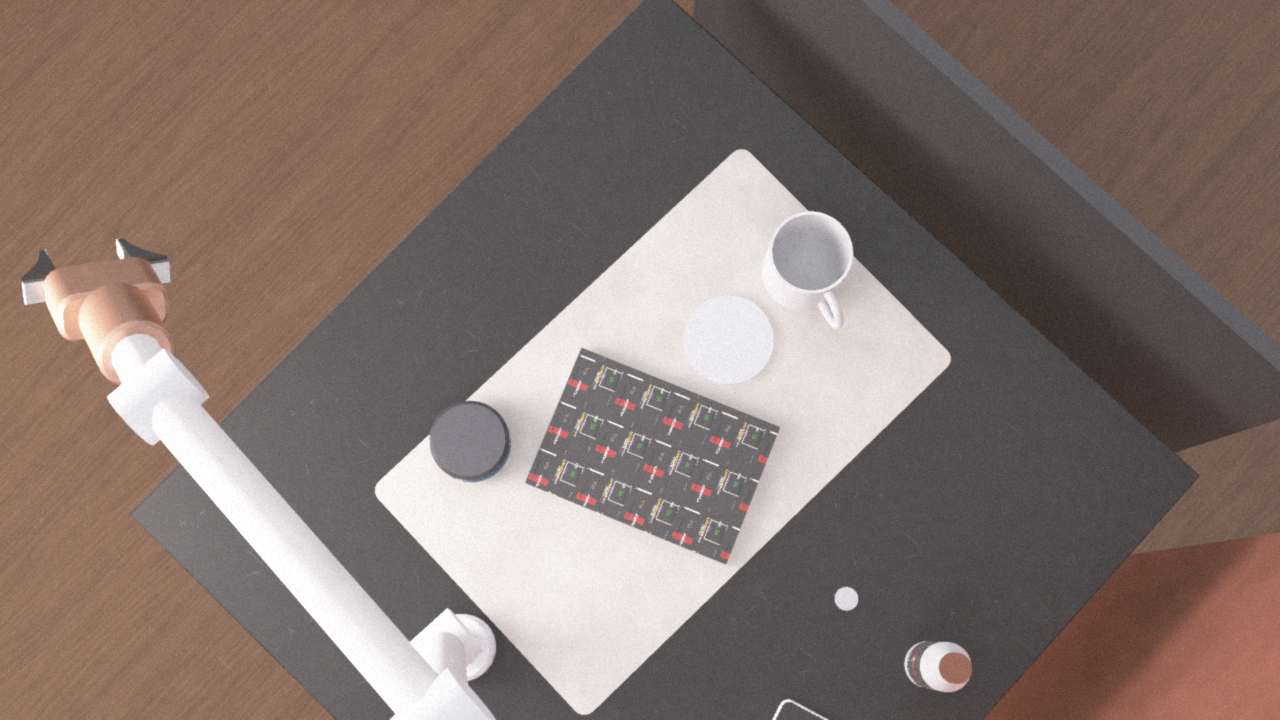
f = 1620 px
| the coaster near 728,340 depth | 6 feet |
| camera depth of the book near 653,455 | 6 feet |
| measured distance the book near 653,455 to pixel 462,639 | 1 foot |
